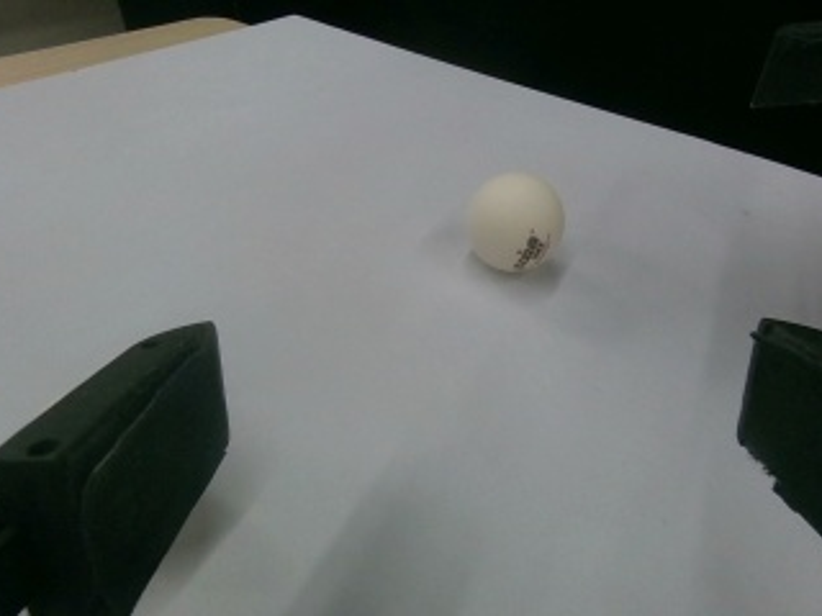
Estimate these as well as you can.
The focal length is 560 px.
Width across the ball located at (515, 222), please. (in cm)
4 cm
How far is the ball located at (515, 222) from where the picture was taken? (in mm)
208 mm
